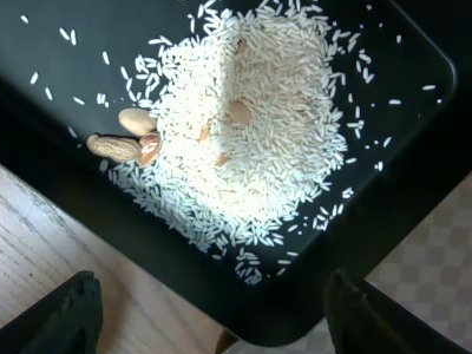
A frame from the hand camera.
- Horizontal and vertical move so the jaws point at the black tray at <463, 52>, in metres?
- Right: 0.127 m, up: 0.035 m.
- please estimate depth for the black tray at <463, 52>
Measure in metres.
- 0.190 m.
